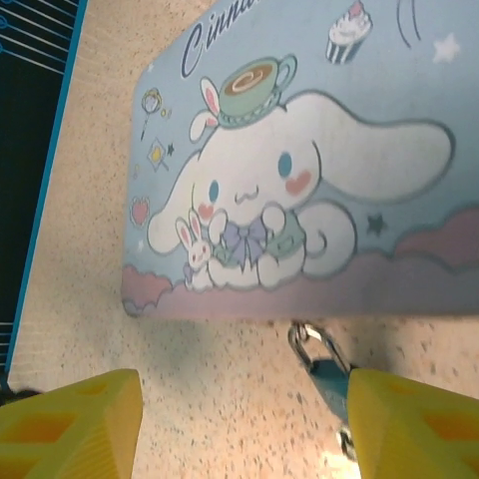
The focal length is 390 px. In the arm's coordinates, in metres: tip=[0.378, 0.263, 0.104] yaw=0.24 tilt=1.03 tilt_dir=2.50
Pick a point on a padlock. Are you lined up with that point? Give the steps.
Padlock: at (330, 371)
Where the gripper would land, going straight down: (414, 370)
Gap right in the picture ~ -0.023 m
Gap up in the picture ~ 0.000 m
Picture right, in the arm's axes = (cos(yaw), sin(yaw)) = (cos(0.24), sin(0.24)) = (0.971, 0.238)
Picture up, in the arm's axes = (-sin(yaw), cos(yaw)) = (-0.238, 0.971)
Move = gap right * picture right + gap up * picture up = -0.023 * (0.971, 0.238) + 0.000 * (-0.238, 0.971) = (-0.022, -0.005) m
New position = tip + move = (0.378, 0.263) + (-0.022, -0.005) = (0.356, 0.258) m
Length of the move = sqrt((-0.022)**2 + (-0.005)**2) = 0.023 m
Lined up (within 0.02 m)? 0.023 >= 0.02, so no
